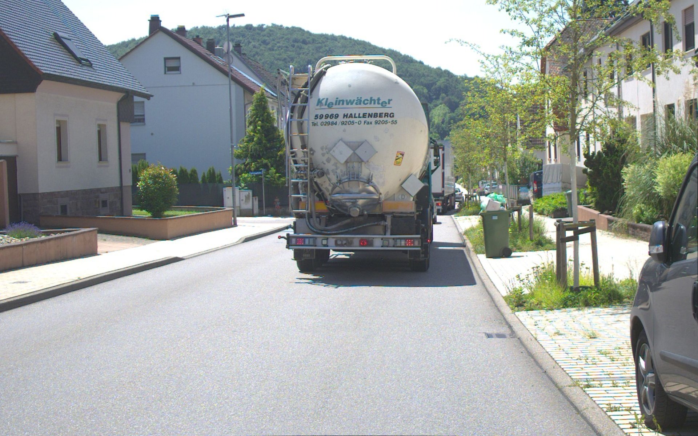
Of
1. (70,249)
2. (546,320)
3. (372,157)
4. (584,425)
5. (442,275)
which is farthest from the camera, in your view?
(70,249)

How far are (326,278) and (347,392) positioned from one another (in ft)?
41.6

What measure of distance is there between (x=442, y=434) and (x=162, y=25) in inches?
2578

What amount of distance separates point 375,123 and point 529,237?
975cm

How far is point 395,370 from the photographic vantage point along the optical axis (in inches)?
426

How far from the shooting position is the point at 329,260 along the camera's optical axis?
24565mm

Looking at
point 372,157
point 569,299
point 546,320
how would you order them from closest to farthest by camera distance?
point 546,320 < point 569,299 < point 372,157

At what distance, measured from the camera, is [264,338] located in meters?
13.2

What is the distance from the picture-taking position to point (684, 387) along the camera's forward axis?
7228 millimetres

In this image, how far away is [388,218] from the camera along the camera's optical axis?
2157 centimetres

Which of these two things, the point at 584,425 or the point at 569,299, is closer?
the point at 584,425

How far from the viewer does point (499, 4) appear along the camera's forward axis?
670 inches

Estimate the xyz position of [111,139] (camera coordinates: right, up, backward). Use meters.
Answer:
(-8.25, 2.58, -43.74)

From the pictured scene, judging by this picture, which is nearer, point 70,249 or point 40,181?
point 70,249

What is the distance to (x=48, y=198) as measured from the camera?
36843mm

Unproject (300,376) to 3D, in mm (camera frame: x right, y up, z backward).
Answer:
(-387, -1367, -10525)

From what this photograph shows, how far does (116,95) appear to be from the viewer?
4330 centimetres

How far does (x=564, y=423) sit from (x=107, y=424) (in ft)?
10.0

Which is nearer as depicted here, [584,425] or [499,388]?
[584,425]

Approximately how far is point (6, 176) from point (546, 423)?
92.3ft

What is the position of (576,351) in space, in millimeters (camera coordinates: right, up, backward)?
(2154, -1284, -11665)

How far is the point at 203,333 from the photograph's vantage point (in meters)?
13.8

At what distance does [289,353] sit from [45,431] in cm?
417
